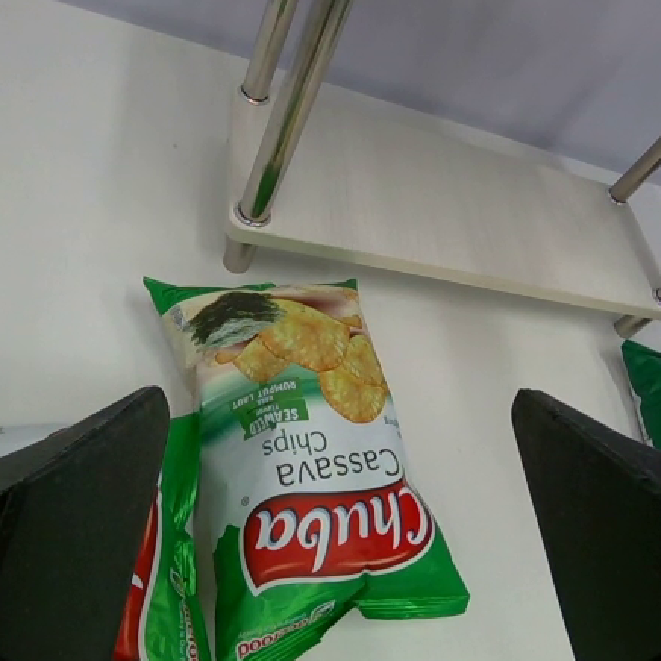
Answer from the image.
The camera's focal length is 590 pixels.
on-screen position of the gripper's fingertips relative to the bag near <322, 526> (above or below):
above
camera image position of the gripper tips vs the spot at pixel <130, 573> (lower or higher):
higher
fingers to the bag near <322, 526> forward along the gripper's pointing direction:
0.05m
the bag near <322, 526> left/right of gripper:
left
